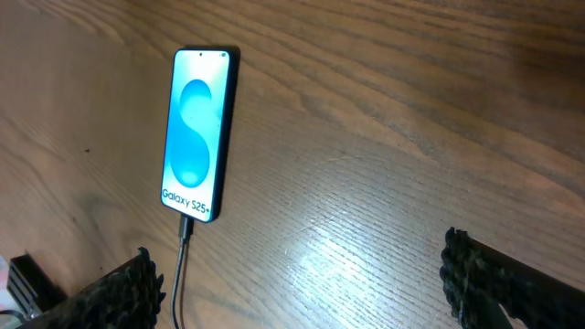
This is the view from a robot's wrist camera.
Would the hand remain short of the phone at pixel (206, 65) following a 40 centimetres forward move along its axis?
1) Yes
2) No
2)
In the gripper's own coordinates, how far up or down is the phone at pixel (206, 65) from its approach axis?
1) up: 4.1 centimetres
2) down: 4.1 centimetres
1)
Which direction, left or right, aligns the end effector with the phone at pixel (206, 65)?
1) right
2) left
2)
